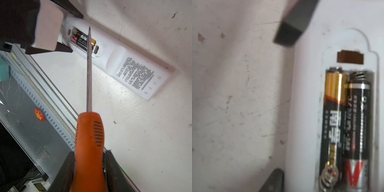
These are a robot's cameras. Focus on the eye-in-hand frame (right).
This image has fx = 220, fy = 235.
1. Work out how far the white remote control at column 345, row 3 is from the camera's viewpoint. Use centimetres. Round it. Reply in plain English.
The distance from the camera to the white remote control at column 345, row 3 is 9cm.
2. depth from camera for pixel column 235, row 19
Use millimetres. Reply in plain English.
From the lens, pixel column 235, row 19 is about 109mm away.
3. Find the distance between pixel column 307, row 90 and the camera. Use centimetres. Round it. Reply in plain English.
From the lens, pixel column 307, row 90 is about 9cm away.
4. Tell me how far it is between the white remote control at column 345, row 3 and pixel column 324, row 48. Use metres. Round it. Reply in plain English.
The direct distance between the white remote control at column 345, row 3 and pixel column 324, row 48 works out to 0.02m.
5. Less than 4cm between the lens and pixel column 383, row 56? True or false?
false
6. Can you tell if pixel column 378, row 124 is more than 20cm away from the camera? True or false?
false
